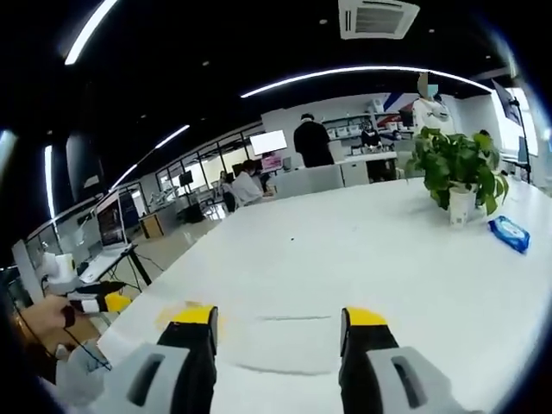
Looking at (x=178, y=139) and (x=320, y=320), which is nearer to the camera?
(x=320, y=320)

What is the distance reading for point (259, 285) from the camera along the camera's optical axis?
41.3cm

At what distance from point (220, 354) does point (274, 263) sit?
29.0cm

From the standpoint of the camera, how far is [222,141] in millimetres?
5083

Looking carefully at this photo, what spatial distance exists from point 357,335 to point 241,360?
0.816 ft

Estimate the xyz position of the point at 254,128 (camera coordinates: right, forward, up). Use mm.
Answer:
(-668, 4876, 2776)

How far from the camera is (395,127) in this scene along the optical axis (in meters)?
3.541

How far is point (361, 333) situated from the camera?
0.233 feet

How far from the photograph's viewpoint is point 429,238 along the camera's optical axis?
36.3cm

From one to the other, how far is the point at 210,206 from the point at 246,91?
3211 millimetres

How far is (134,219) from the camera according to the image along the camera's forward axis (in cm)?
447.9

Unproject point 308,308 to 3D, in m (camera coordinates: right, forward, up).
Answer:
(0.058, 0.310, -0.162)

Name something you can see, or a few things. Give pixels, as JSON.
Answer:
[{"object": "blue packet", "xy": [509, 233]}, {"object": "potted plant", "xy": [453, 168]}]

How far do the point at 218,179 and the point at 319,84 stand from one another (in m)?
4.033

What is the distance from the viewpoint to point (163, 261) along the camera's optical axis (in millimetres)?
2456

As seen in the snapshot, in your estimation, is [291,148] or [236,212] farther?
[291,148]

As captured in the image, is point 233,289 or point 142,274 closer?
point 233,289

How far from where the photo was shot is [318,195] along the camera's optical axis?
41.84 inches
